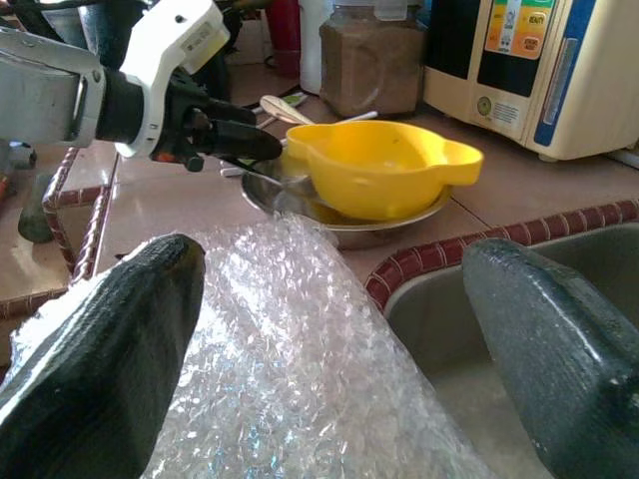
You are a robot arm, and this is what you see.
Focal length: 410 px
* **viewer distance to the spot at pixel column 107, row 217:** 34.1 centimetres
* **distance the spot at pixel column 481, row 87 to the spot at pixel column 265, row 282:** 34.6 centimetres
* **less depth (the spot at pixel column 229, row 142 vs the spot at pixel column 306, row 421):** The spot at pixel column 306, row 421
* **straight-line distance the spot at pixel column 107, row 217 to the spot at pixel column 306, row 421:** 28.1 centimetres
